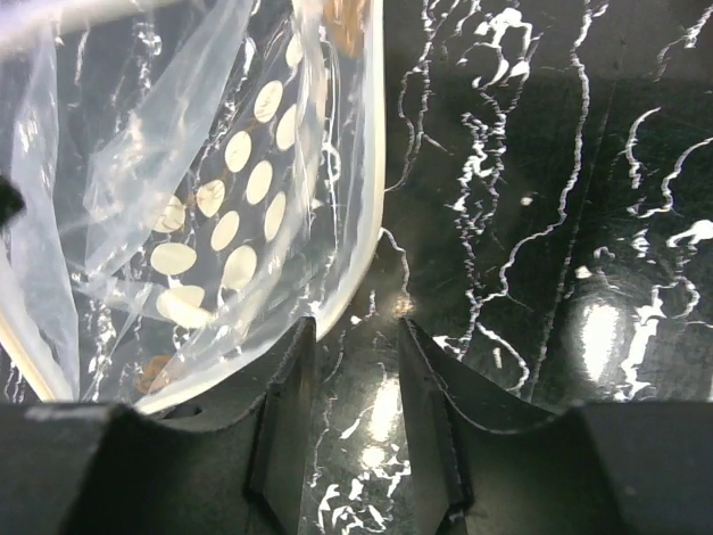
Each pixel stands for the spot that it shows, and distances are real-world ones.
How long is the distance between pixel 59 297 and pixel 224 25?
28.3cm

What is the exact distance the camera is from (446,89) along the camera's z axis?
0.27m

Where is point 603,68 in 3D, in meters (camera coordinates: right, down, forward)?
(0.129, -0.104, 0.230)

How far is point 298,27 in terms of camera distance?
307 millimetres

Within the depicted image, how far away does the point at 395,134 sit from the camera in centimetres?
27.9

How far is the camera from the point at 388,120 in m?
0.28

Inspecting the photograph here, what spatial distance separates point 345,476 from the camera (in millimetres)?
292

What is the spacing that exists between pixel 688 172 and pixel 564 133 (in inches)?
2.40

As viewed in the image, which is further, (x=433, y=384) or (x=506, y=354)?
(x=506, y=354)

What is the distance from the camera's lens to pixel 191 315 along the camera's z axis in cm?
34.8

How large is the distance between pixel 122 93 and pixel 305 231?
0.733 ft

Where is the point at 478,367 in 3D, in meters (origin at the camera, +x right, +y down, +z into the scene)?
(0.070, 0.058, 0.256)

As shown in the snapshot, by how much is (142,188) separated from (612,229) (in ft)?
1.13

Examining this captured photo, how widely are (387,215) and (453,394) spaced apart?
205mm

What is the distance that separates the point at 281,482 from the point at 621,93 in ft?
0.80

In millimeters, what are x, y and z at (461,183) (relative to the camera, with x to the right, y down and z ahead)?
(61, -49, 261)

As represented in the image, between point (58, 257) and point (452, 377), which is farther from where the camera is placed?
point (58, 257)

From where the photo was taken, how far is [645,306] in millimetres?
221

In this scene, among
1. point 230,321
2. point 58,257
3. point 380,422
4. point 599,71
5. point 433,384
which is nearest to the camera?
point 433,384

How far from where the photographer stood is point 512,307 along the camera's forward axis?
0.25 metres

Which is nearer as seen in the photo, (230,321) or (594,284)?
(594,284)

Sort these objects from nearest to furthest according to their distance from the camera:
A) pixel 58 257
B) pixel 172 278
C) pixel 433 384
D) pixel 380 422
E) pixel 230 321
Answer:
pixel 433 384, pixel 380 422, pixel 230 321, pixel 172 278, pixel 58 257

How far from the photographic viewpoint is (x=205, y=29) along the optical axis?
1.131ft
